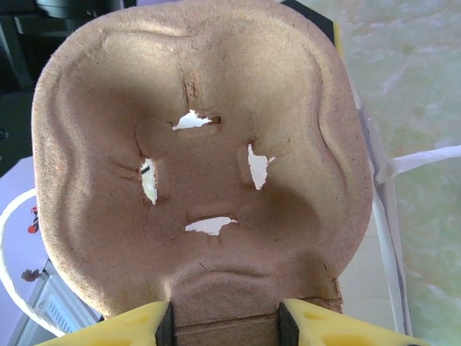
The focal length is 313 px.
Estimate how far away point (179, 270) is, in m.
0.092
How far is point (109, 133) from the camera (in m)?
0.098
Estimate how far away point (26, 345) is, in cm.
66.5
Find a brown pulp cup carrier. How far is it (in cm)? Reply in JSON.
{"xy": [194, 168], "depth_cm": 11.4}
